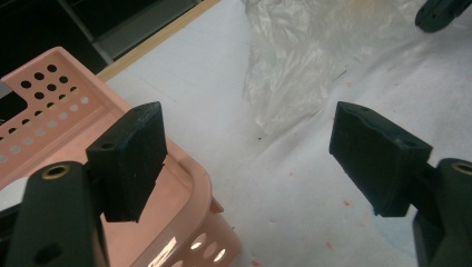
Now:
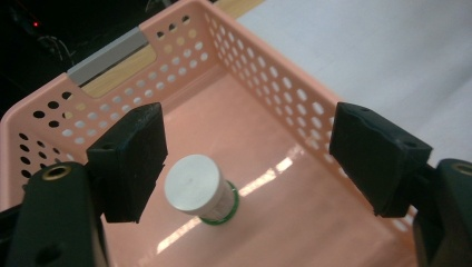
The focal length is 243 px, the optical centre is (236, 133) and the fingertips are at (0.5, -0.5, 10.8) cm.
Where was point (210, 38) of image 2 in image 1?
[84, 82]
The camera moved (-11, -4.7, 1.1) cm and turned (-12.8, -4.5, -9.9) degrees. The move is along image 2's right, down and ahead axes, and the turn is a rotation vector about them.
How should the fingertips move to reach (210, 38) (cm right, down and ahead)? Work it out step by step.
Match in image 1: (84, 82)
Lens distortion: small
Corrected for the turn = (84, 82) rotated by (12.8, 4.5, 9.9) degrees = (114, 0)
Disparity in x = 114 − 210 = -96 px
Pixels from centre = 114 − 236 = -122 px
Depth = (focal length × move right − pixels from centre × move ahead) / disparity = (243 × (-11) − (-122) × 1.1) / (-96) = (-2673 − (-134.2)) / (-96) = -2538.8 / (-96) = 26.4 cm
Right of the camera = (x − centre x) × depth / focal length = (210 − 236) × 26.4 / 243 = -2.8 cm
Down from the camera = (y − centre y) × depth / focal length = (38 − 133) × 26.4 / 243 = -10.3 cm
From the fingertips = (right, down, depth) − fingertips = (-2.8, -10.3, 26.4) − (0.5, -0.5, 10.8) = (-3.3, -9.8, 15.6) cm
Between the fingers? no
